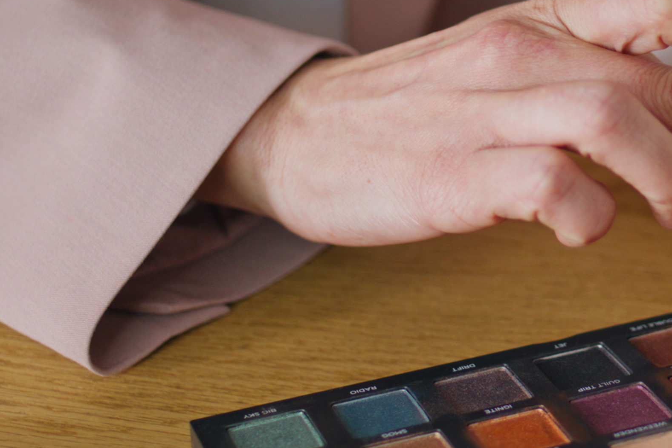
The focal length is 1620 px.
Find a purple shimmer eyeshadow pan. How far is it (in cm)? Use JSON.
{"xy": [621, 410], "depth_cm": 44.1}
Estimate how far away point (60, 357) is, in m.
0.493
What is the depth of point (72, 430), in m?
0.460
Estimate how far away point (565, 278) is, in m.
0.531
